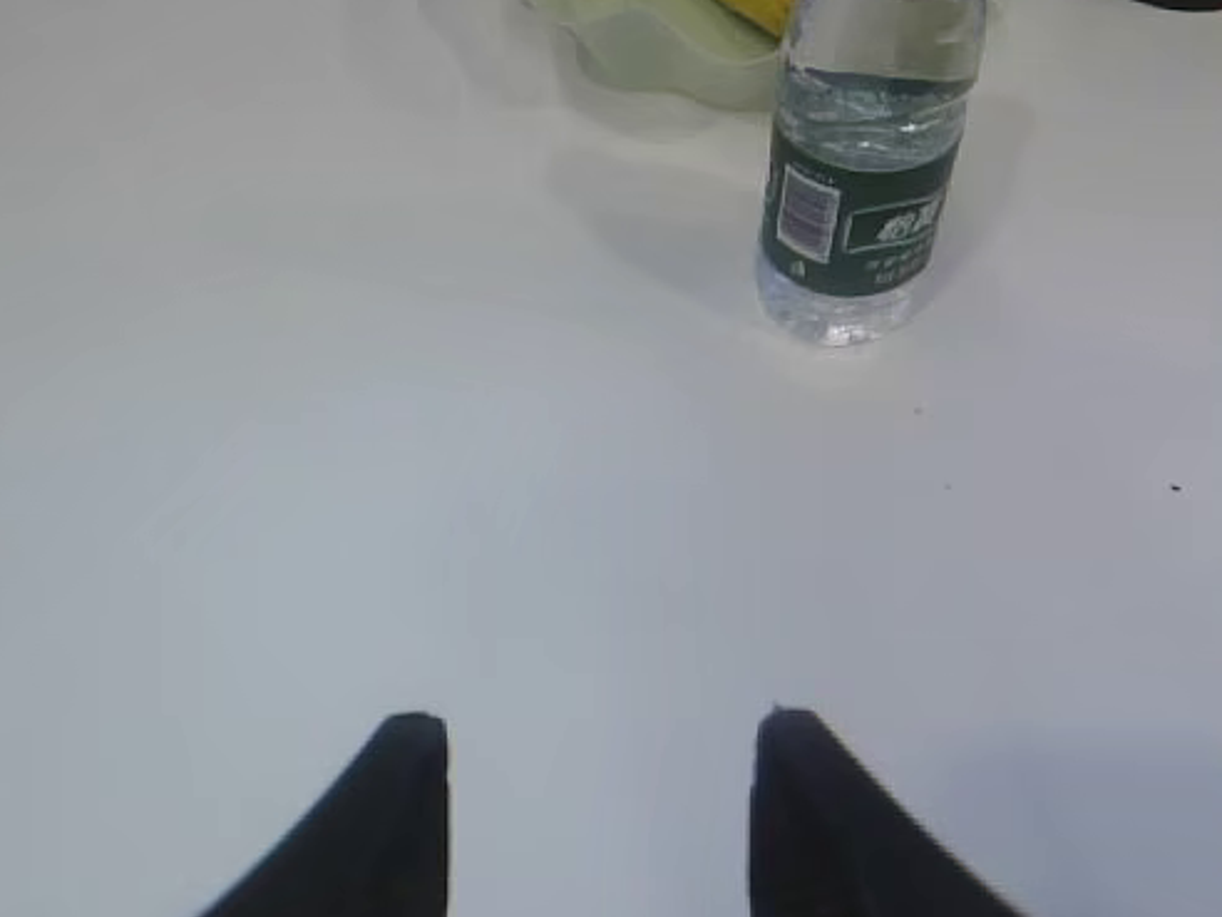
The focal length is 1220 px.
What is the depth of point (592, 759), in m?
0.35
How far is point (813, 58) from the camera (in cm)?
36.2
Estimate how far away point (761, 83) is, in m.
0.52
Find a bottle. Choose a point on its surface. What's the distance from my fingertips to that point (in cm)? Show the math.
Where the fingertips would meet: at (598, 802), depth: about 12.0 cm
Bottle: at (882, 48), depth: about 34.6 cm
Forward = object depth - fingertip depth = 34.6 - 12.0 = 22.6 cm
Right of the fingertips: about 8.4 cm
Down from the fingertips: about -15.3 cm
Straight-line distance = sqrt(forward^2 + right^2 + down^2) = sqrt(22.6^2 + 8.4^2 + (-15.3)^2) = 28.6 cm
